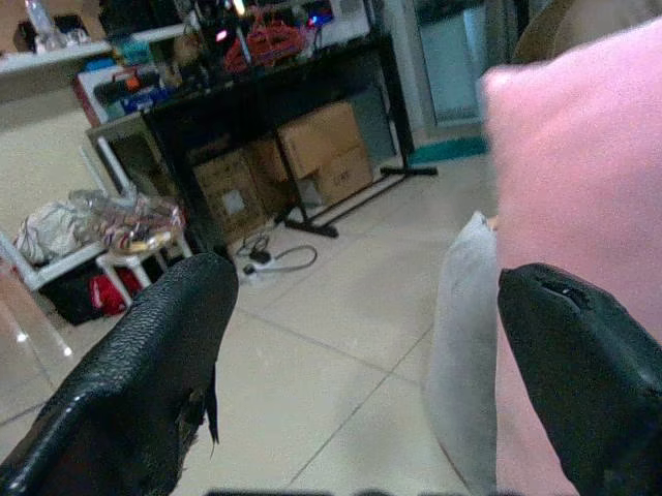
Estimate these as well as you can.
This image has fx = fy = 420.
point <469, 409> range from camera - 0.619 metres
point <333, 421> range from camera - 0.886 metres
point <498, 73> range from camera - 0.311 metres
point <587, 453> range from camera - 0.072 metres
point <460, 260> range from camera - 0.624 metres
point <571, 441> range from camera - 0.077 metres
